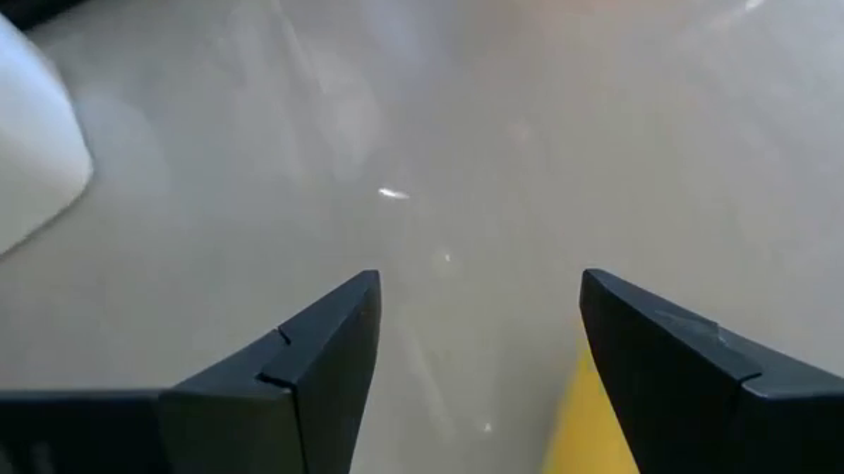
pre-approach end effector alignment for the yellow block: right: 2 inches, down: 3 inches
